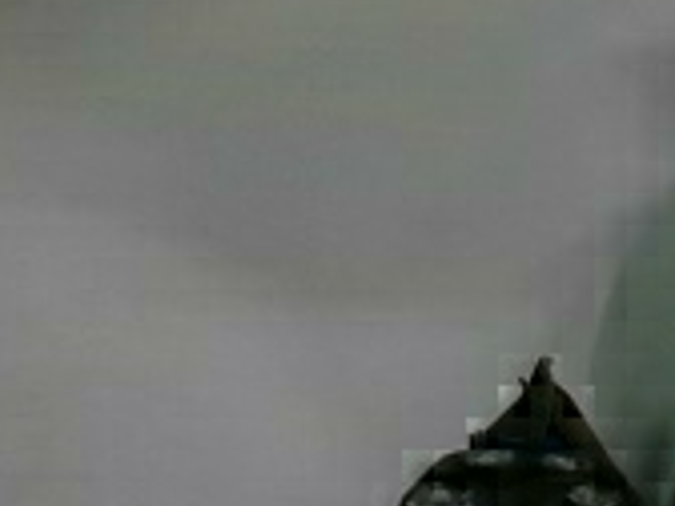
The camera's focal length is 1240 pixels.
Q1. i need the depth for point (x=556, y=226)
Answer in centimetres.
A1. 21.2

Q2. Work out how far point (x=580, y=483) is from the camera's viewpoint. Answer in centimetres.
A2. 13.3

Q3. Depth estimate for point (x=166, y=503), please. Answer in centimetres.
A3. 21.7

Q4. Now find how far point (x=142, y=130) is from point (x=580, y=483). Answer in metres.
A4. 0.108

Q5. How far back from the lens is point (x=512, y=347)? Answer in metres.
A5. 0.214

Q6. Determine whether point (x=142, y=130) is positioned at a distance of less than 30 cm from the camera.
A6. Yes

